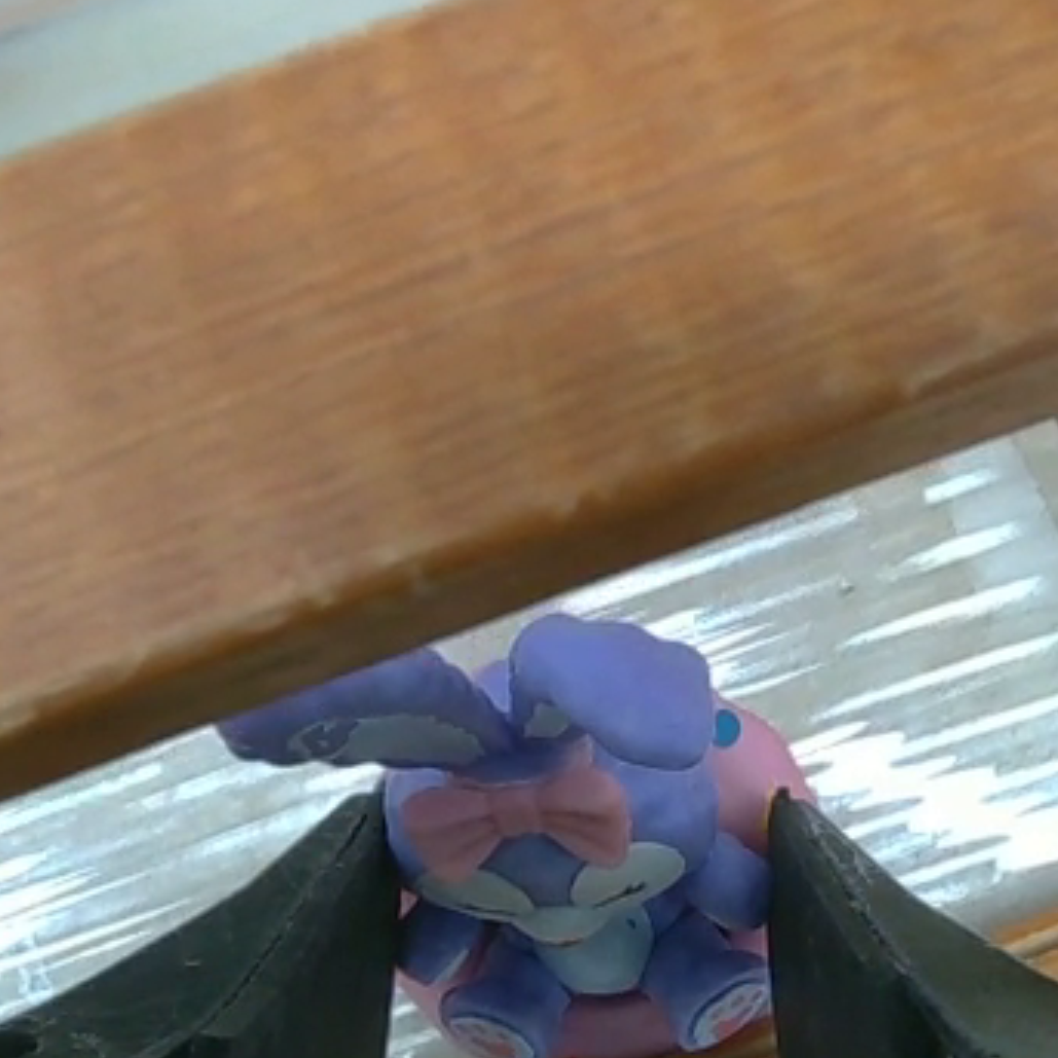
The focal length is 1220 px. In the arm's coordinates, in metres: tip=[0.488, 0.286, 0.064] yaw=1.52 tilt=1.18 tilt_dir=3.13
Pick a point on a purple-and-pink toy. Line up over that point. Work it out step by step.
Purple-and-pink toy: at (581, 797)
Where the gripper would land: (584, 824)
Gap right in the picture ≈ 0.003 m
Gap up in the picture ≈ -0.004 m
Picture right, in the arm's axes = (cos(yaw), sin(yaw)) = (cos(1.52), sin(1.52)) = (0.051, 0.999)
Picture up, in the arm's axes = (-sin(yaw), cos(yaw)) = (-0.999, 0.051)
Move = gap right · picture right + gap up · picture up = 0.003 · (0.051, 0.999) + (-0.004) · (-0.999, 0.051) = (0.004, 0.003) m
Target = tip + move = (0.488, 0.286) + (0.004, 0.003) = (0.492, 0.289) m
Distance to move = √(0.004² + 0.003²) = 0.005 m
Lined up already (within 0.02 m)? 0.005 < 0.02, so yes
